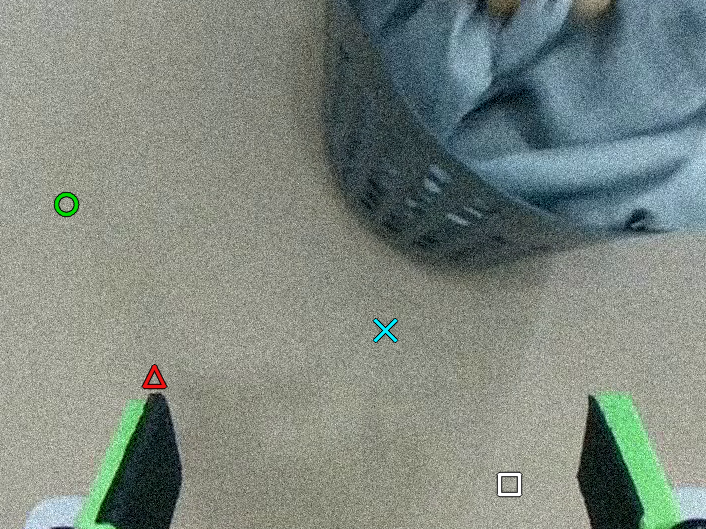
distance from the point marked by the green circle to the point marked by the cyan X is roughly 9 in
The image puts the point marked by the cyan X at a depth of 18 in.
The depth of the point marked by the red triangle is 17 in.
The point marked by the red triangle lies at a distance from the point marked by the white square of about 9 in.
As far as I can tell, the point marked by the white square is 18 in from the camera.
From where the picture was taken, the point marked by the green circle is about 17 in away.
